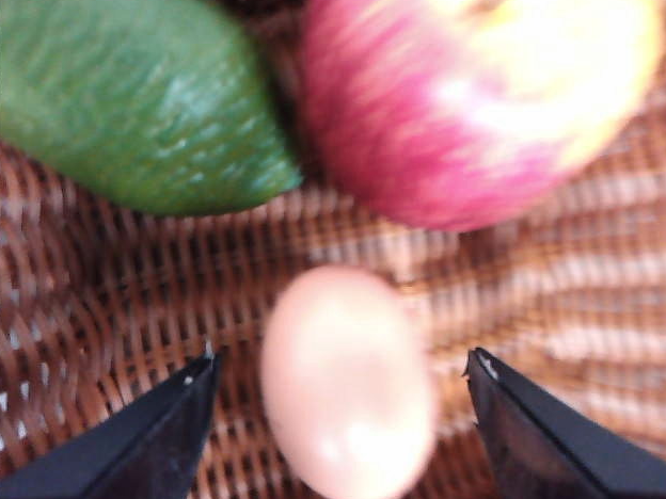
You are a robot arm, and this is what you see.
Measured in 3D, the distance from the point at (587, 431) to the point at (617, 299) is 6.4 centimetres.
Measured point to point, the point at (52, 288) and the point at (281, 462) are 8.0 centimetres apart.
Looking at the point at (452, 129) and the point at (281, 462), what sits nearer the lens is the point at (452, 129).
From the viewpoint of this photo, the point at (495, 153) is 8.5 centimetres away.
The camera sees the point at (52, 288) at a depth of 12.6 centimetres.
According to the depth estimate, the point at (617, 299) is 13.4 centimetres from the camera.
